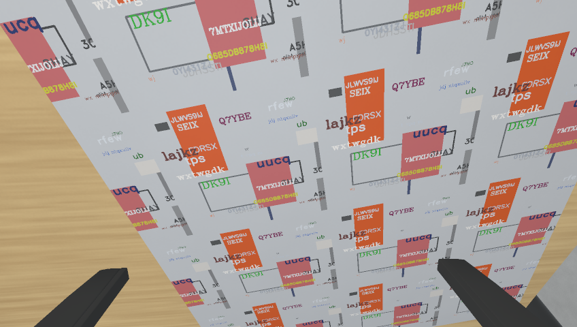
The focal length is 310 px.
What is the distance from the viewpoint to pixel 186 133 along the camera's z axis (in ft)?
0.381

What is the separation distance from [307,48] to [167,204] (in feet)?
0.289

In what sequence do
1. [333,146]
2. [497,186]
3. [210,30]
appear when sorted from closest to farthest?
[210,30]
[333,146]
[497,186]

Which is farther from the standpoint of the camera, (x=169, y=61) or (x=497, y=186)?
(x=497, y=186)

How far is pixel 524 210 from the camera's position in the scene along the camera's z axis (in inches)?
6.16

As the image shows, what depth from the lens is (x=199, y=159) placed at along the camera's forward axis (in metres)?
0.123

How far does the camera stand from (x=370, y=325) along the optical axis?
0.686ft

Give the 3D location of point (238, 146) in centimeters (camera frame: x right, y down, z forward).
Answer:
(-2.0, -0.7, 12.1)

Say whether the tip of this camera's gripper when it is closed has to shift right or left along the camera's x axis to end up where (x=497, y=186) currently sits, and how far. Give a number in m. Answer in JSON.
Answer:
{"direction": "right", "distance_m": 0.101}

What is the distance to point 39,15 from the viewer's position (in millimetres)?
90

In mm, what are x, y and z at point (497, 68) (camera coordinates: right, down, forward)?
(76, -35, 112)

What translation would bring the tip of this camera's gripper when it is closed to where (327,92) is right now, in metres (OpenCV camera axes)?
(0.016, -0.063, 0.004)

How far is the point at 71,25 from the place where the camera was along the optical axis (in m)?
0.092

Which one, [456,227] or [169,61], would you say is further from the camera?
[456,227]

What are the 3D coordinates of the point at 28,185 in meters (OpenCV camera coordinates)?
(-0.105, 0.009, 0.123)

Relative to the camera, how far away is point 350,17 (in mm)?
98

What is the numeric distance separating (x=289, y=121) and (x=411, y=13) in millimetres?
54

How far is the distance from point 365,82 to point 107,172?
106 millimetres

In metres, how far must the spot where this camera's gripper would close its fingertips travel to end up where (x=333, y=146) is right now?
0.051

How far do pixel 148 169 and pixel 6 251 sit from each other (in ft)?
0.282

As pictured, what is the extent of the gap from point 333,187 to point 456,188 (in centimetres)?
5.9

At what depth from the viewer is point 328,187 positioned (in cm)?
13.7

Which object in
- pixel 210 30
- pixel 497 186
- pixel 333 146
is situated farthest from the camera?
pixel 497 186

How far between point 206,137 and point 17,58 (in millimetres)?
62

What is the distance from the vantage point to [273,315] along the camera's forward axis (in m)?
0.192

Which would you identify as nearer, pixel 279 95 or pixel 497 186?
pixel 279 95
